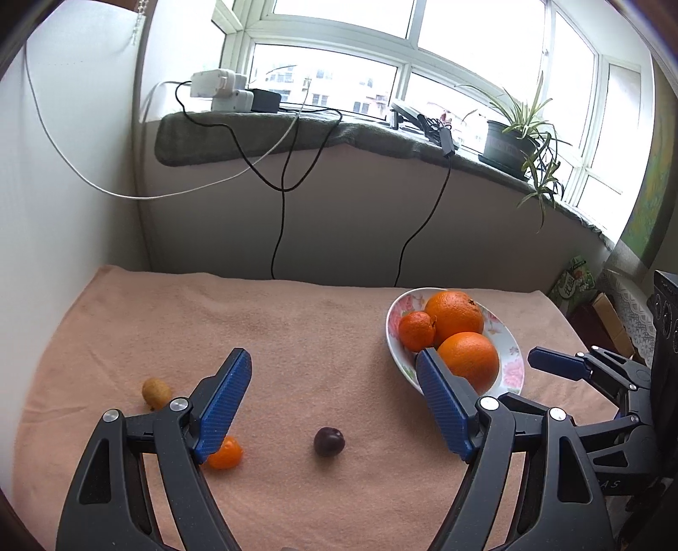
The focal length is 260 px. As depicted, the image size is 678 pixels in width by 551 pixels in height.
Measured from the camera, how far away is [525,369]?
26.7 cm

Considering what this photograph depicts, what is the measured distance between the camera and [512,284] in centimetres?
62.9

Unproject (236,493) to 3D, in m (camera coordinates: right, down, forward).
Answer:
(-0.070, 0.152, 0.131)

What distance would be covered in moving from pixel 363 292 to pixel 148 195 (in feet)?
1.298

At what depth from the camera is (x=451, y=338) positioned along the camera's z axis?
0.704 ft

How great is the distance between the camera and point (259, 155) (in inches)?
13.61

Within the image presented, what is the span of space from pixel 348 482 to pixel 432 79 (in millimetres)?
1379

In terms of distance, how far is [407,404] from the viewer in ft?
0.717

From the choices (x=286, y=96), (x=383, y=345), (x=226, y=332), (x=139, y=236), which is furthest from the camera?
(x=286, y=96)

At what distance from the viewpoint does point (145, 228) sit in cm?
38.5

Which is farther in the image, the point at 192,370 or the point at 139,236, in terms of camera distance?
the point at 139,236

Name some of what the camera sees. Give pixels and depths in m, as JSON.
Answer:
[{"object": "yellowish-brown fruit", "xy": [155, 393], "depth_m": 0.157}, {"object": "dark plum", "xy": [328, 441], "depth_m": 0.165}]

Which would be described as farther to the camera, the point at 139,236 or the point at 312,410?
the point at 139,236

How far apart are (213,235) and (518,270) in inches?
29.63

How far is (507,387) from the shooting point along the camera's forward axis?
216 millimetres

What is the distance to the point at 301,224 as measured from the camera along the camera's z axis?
1.384 feet

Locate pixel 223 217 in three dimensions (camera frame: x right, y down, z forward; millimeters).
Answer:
(-182, -106, 396)

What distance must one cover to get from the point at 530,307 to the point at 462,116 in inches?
43.41
